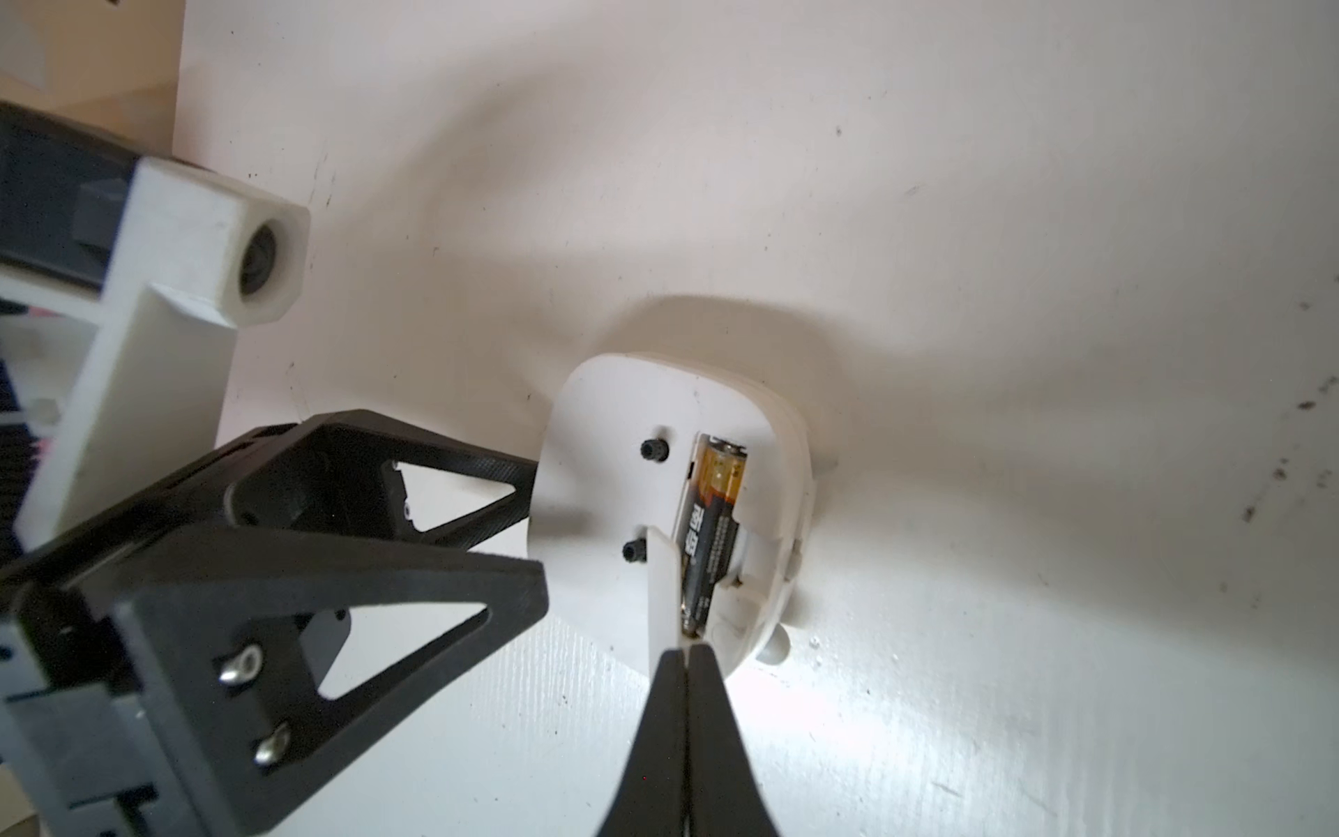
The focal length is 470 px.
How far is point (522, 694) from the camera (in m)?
0.210
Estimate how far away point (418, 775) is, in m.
0.238
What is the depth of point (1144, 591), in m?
0.119
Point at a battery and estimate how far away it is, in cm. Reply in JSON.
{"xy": [718, 466], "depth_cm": 13.4}
